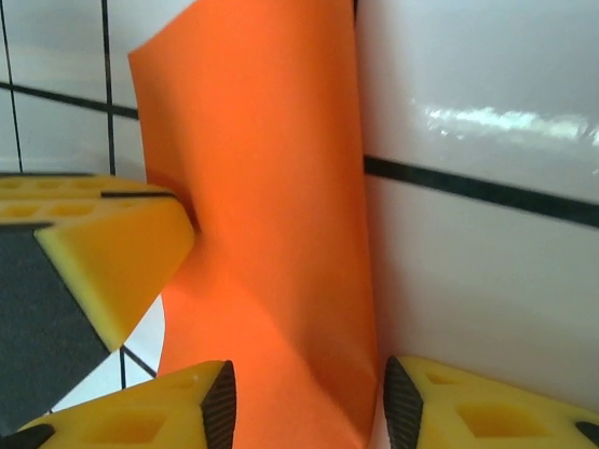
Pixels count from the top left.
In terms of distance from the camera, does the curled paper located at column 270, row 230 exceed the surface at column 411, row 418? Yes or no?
yes
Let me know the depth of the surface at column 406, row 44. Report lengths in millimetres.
78 millimetres
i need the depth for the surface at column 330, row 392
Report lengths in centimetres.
9.8 centimetres
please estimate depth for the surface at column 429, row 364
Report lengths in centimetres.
8.3 centimetres
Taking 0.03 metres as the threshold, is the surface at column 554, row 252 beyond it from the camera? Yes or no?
yes
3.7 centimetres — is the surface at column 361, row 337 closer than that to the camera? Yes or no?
no
